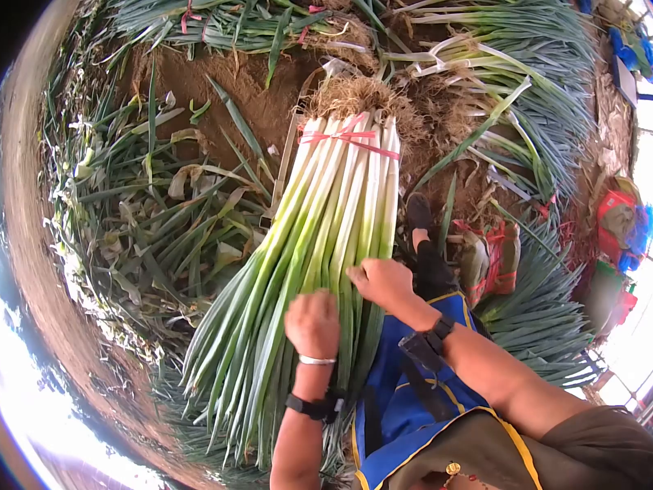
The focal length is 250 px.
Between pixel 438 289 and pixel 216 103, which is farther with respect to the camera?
pixel 216 103

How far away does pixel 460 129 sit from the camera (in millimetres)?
734

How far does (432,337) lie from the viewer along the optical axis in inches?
12.45

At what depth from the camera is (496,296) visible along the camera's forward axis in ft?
2.708

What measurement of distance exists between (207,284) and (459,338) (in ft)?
2.945

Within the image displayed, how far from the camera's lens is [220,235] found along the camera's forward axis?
34.18 inches

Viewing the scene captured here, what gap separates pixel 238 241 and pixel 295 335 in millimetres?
634

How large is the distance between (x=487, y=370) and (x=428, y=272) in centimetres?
47.6

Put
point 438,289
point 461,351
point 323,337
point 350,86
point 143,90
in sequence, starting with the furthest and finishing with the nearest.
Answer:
point 143,90 → point 438,289 → point 350,86 → point 323,337 → point 461,351

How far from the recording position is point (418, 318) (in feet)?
1.140

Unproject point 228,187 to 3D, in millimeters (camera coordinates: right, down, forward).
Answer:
(-366, -210, 863)

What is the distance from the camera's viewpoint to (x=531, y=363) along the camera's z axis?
0.665 metres

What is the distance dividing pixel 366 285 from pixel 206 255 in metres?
0.706

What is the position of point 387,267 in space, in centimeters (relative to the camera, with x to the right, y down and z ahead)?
(10.0, 3.7, 40.5)

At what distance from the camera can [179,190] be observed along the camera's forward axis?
2.673 feet

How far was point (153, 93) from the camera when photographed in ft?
2.326

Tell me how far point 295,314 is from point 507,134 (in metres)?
1.039

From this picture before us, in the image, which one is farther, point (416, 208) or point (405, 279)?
point (416, 208)

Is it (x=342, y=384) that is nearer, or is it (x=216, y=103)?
(x=342, y=384)

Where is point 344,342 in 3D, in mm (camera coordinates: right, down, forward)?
(33, 197, 478)

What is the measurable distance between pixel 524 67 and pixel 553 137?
41.4cm

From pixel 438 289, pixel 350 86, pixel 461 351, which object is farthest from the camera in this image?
pixel 438 289

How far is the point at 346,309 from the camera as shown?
0.492 metres
